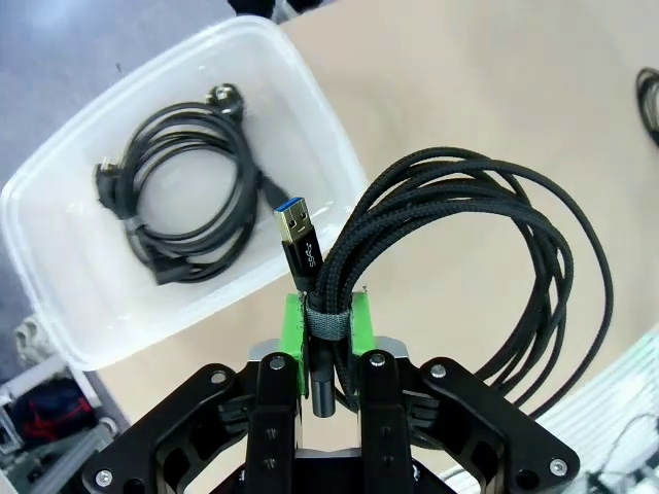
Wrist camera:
Prompt: Next, the distance between the spot at (632, 312) and the spot at (109, 56). Use inches.
Response: 70.3

Prompt: Which of the spot at (137, 21) or the spot at (632, 312) is the shorter distance from the camera?
Response: spot at (632, 312)

Prompt: Work out which of the spot at (67, 431) and the spot at (268, 165) is closer to the camera.
Response: spot at (268, 165)

Prompt: Depth to the spot at (109, 56), please. Use inches.
Response: 46.6

Prompt: Which object lies further away from the lens, the spot at (177, 19) or the spot at (603, 150)?
Response: spot at (177, 19)

